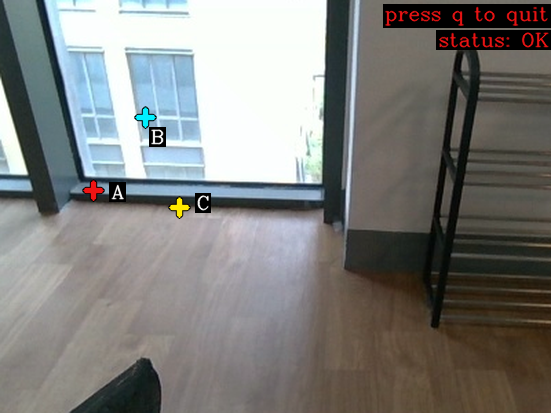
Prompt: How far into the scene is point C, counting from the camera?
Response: 1.65 m

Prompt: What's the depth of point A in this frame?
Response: 1.73 m

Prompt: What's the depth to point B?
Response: 1.82 m

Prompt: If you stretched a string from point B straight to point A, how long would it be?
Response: 0.29 m

